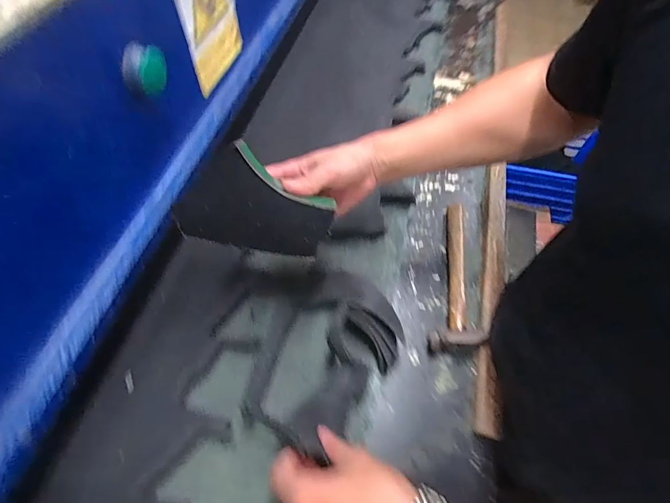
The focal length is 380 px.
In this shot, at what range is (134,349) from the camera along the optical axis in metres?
0.42

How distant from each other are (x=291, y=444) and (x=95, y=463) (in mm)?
191

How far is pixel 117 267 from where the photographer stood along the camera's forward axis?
0.38m

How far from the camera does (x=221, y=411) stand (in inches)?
16.43

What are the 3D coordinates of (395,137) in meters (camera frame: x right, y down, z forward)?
(0.070, -0.130, 0.436)

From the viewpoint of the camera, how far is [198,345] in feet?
1.46

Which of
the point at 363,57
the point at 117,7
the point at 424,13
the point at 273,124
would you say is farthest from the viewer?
the point at 424,13

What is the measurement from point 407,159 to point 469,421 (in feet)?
1.02

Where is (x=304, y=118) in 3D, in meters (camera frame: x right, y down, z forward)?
(-0.054, -0.237, 0.679)

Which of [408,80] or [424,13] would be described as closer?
[408,80]

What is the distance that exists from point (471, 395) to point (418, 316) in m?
0.12

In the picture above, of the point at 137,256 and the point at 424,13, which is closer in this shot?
the point at 137,256

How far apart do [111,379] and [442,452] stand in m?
0.37

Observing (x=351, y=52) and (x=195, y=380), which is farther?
(x=351, y=52)

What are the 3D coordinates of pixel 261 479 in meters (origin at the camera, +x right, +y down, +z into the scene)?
(-0.074, 0.232, 0.386)

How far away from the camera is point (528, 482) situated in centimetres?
44.8

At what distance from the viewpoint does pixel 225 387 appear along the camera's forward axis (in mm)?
430

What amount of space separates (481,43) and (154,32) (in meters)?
0.76

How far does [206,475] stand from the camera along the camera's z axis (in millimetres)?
386

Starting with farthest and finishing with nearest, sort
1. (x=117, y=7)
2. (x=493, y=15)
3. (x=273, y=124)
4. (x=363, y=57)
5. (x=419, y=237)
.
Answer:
(x=493, y=15) > (x=363, y=57) > (x=273, y=124) > (x=419, y=237) > (x=117, y=7)

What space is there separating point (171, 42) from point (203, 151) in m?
0.12

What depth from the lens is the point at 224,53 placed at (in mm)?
507

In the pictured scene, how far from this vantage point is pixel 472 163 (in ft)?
1.47
